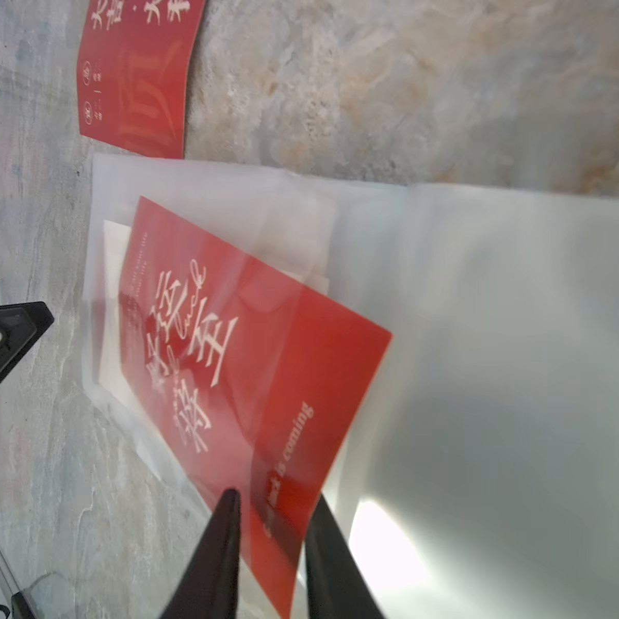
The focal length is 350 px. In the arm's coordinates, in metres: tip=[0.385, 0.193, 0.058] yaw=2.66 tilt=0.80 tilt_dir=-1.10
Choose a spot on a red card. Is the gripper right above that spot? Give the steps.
Red card: at (232, 409)
Going straight down, the gripper lands at: (280, 507)
Offset right in the picture ≈ -0.021 m
Offset up in the picture ≈ 0.021 m
Picture right, in the arm's axes = (cos(yaw), sin(yaw)) = (cos(2.66), sin(2.66)) = (-0.886, 0.463)
Picture up, in the arm's axes = (-sin(yaw), cos(yaw)) = (-0.463, -0.886)
Move = offset right · picture right + offset up · picture up = -0.021 · (-0.886, 0.463) + 0.021 · (-0.463, -0.886) = (0.009, -0.028) m
Target = tip + move = (0.385, 0.193) + (0.009, -0.028) = (0.394, 0.165) m
Length of the move = √(0.009² + (-0.028)²) = 0.029 m
Lined up (within 0.02 m)? 0.029 ≥ 0.02, so no
